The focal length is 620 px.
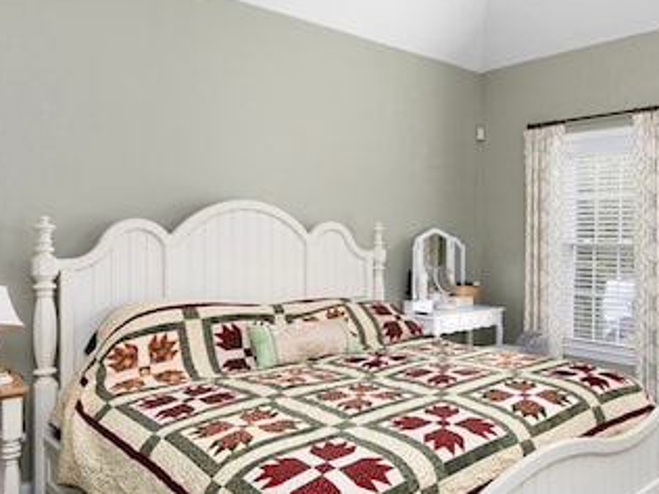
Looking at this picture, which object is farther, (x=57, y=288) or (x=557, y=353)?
(x=557, y=353)

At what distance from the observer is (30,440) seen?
139 inches

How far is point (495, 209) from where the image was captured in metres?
5.34

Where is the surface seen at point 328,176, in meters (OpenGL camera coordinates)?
(0.03, 0.52, -4.56)

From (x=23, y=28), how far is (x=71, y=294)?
1.37 meters

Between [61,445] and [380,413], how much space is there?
1546mm

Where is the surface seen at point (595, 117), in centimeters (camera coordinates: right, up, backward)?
(206, 100, -446)

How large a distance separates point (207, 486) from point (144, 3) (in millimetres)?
2849

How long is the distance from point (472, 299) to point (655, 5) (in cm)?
262

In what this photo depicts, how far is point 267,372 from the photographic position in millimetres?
3278

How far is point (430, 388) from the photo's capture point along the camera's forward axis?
275 centimetres

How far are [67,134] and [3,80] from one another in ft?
1.21

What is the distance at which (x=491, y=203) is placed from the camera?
5.38 meters

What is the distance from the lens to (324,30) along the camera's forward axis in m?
4.47

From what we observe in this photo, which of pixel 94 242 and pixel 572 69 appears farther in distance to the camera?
pixel 572 69

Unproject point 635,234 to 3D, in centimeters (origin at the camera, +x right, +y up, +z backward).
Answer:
(225, 9, -419)

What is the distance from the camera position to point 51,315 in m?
3.43

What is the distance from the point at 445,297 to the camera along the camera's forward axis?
495cm

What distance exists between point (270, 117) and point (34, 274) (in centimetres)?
166

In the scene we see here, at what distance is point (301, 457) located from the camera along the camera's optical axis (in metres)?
2.01

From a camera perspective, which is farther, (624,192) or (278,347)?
(624,192)

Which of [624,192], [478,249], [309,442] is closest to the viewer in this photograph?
[309,442]

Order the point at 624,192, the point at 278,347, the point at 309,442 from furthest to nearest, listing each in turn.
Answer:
the point at 624,192 → the point at 278,347 → the point at 309,442
